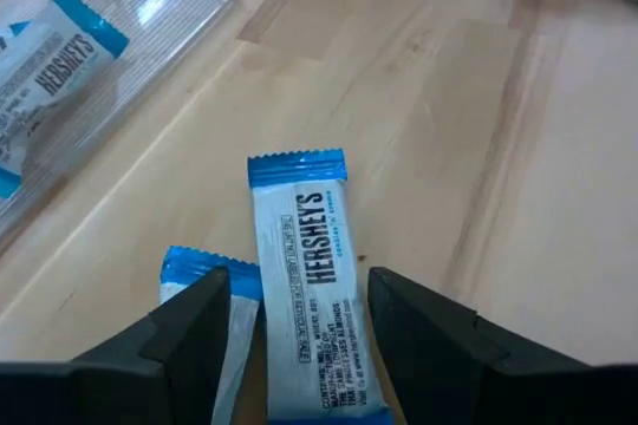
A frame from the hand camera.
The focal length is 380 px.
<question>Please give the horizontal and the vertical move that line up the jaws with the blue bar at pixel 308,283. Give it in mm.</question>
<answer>right by 2 mm and down by 1 mm</answer>
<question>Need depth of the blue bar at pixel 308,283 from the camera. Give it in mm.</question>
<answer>110 mm</answer>
